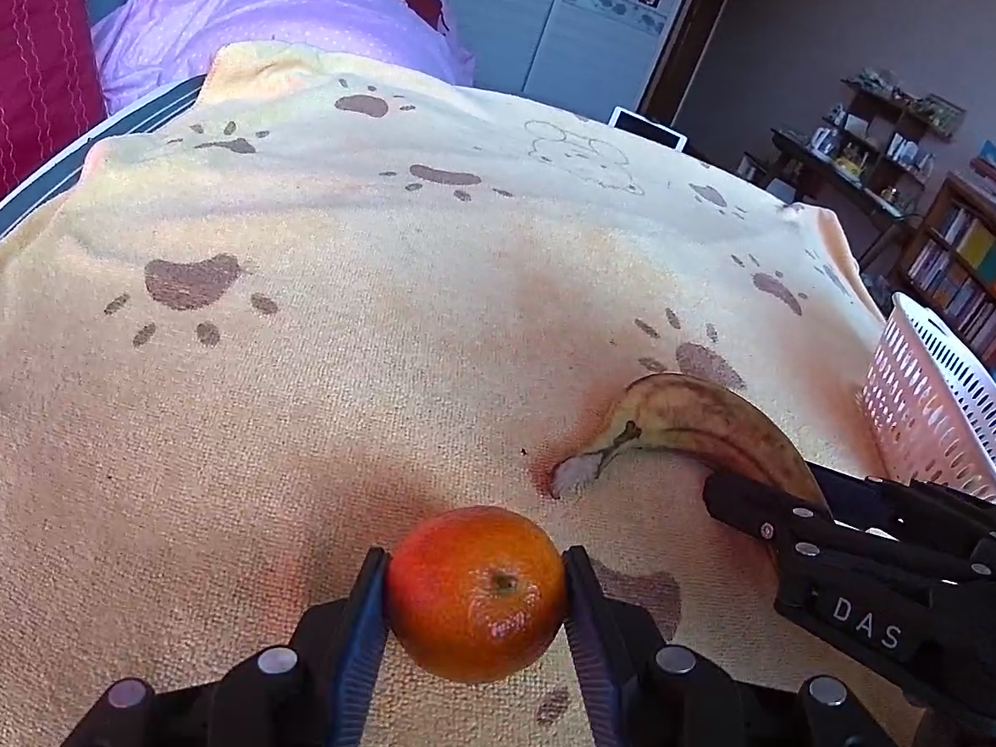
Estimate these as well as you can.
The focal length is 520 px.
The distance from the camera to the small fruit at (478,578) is 3.9 in.
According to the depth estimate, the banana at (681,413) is 7.1 in from the camera.
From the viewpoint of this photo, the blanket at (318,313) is 7.5 in away.
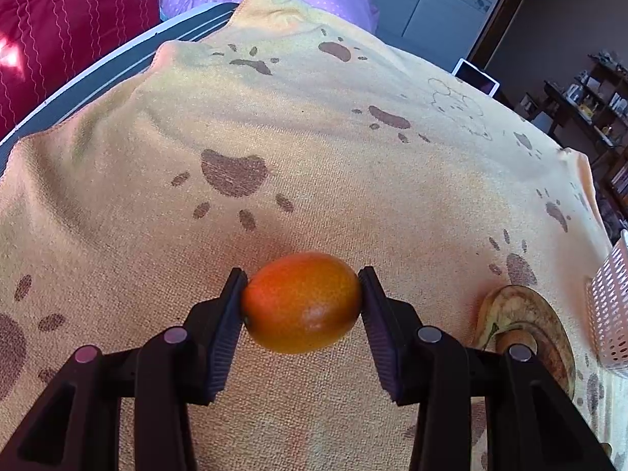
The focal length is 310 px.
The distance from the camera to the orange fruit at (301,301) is 3.9 in.
